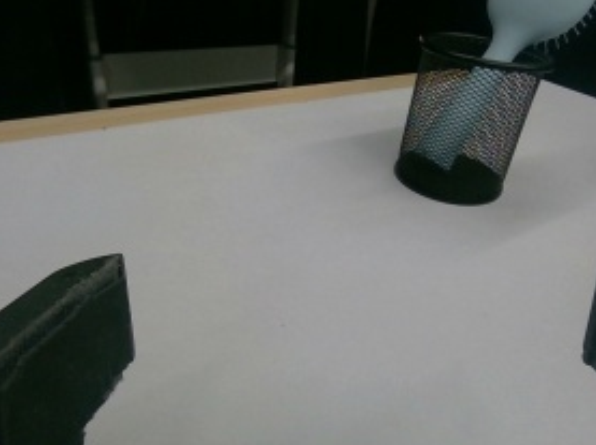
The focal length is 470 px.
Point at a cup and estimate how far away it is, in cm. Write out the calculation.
Location: (472, 95)
Opposite edges: (409, 108), (518, 130)
Span in pixels = √((518 - 409)² + (130 - 108)²) = 111 px
True span ≈ 7.5 cm
Distance from the camera = focal length × true span / span in pixels = 470 × 7.5 / 111 = 31.8 cm
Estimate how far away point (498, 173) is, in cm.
33.0
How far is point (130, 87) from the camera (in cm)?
165.9
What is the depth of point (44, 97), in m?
1.28
